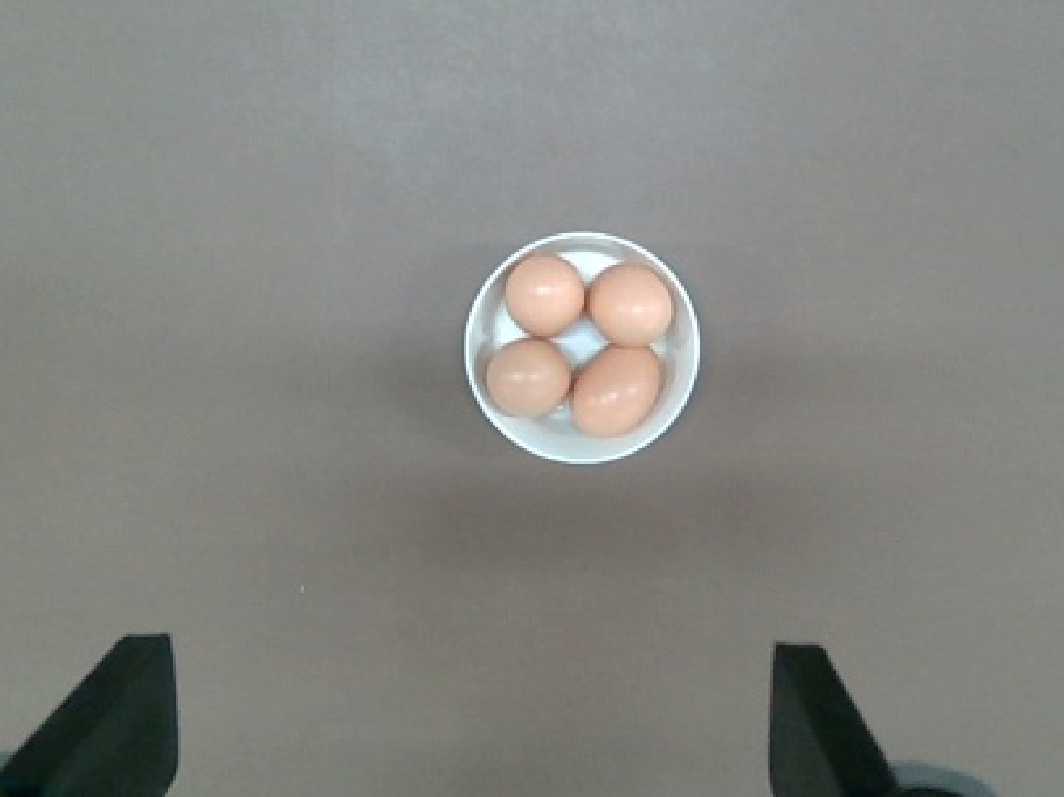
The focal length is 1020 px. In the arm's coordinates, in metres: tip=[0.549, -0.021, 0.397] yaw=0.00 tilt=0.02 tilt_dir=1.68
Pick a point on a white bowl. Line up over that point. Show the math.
White bowl: pixel (551, 436)
Going straight down, the gripper lands at: (523, 350)
Offset right in the picture ~ 0.014 m
Offset up in the picture ~ -0.046 m
Picture right, in the arm's axes = (cos(yaw), sin(yaw)) = (cos(0.00), sin(0.00)) = (1.000, 0.000)
Picture up, in the arm's axes = (-sin(yaw), cos(yaw)) = (0.000, 1.000)
Move = offset right * picture right + offset up * picture up = 0.014 * (1.000, 0.000) + (-0.046) * (0.000, 1.000) = (0.014, -0.046) m
Target = tip + move = (0.549, -0.021) + (0.014, -0.046) = (0.563, -0.067) m
Length of the move = sqrt(0.014**2 + (-0.046)**2) = 0.048 m
Already lined up (within 0.02 m)? 0.048 >= 0.02, so no
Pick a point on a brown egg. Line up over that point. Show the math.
Brown egg: pixel (614, 394)
Going straight down, the gripper lands at: (523, 350)
Offset right in the picture ~ 0.046 m
Offset up in the picture ~ -0.022 m
Picture right, in the arm's axes = (cos(yaw), sin(yaw)) = (cos(0.00), sin(0.00)) = (1.000, 0.000)
Picture up, in the arm's axes = (-sin(yaw), cos(yaw)) = (0.000, 1.000)
Move = offset right * picture right + offset up * picture up = 0.046 * (1.000, 0.000) + (-0.022) * (0.000, 1.000) = (0.046, -0.022) m
Target = tip + move = (0.549, -0.021) + (0.046, -0.022) = (0.595, -0.043) m
Length of the move = sqrt(0.046**2 + (-0.022)**2) = 0.051 m
Already lined up (within 0.02 m)? 0.051 >= 0.02, so no
